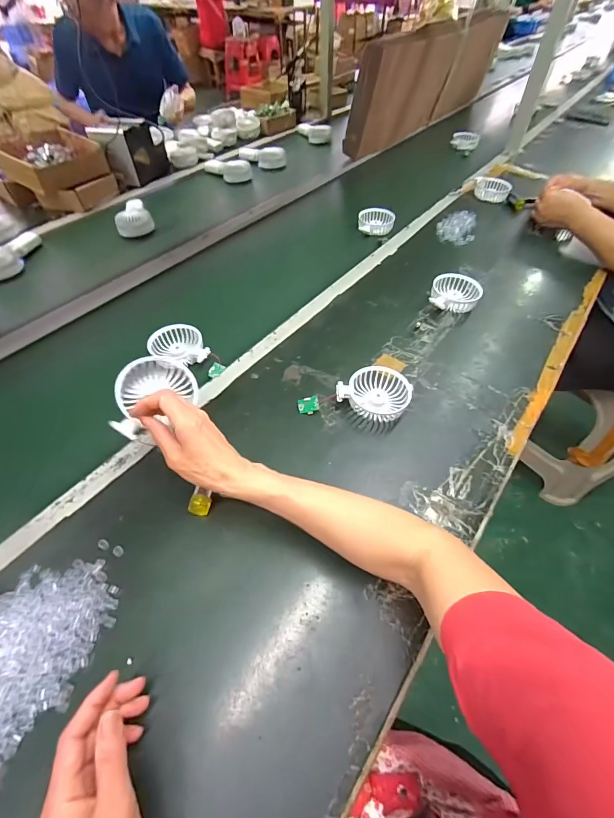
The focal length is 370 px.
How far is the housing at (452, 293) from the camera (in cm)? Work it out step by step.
Edge pixels: (429, 292), (483, 292)
True span ≈ 10.2 cm
Apparent span = 483 - 429 = 54 px
Depth = focal length × true span / apparent span = 370 × 10.2 / 54 = 69.9 cm
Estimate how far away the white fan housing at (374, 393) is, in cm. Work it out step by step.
Edge pixels: (335, 393), (413, 393)
True span ≈ 11.7 cm
Apparent span = 413 - 335 = 78 px
Depth = focal length × true span / apparent span = 370 × 11.7 / 78 = 55.5 cm
